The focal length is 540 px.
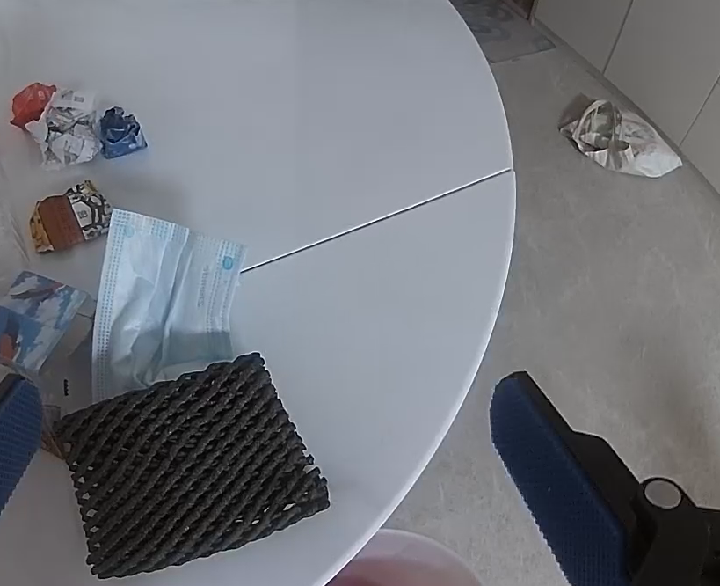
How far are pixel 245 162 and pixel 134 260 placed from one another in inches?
5.80

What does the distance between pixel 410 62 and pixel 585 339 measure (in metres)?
0.929

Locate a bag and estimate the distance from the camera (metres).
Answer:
[614,141], 1.498 metres

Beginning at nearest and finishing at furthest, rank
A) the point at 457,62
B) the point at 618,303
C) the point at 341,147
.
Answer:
1. the point at 341,147
2. the point at 457,62
3. the point at 618,303

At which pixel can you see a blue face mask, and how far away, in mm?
(170,299), 296 mm

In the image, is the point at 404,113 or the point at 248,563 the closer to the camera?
the point at 248,563

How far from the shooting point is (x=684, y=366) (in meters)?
1.200

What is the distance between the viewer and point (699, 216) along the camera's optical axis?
1468 millimetres

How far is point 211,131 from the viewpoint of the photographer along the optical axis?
421 millimetres

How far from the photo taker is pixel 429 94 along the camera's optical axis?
473 millimetres

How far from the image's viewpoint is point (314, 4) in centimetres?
53.9

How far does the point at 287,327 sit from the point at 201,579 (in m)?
0.164

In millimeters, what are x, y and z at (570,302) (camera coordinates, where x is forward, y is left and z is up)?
(1261, -517, -33)

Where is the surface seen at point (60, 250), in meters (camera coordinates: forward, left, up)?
(0.346, 0.214, 0.027)

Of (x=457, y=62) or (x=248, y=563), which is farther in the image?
(x=457, y=62)

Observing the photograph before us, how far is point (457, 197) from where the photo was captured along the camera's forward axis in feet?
1.352

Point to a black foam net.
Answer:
(192, 479)

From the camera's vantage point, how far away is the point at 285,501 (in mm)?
248

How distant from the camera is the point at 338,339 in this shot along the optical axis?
0.341 metres

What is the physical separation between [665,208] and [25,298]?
1.669 m
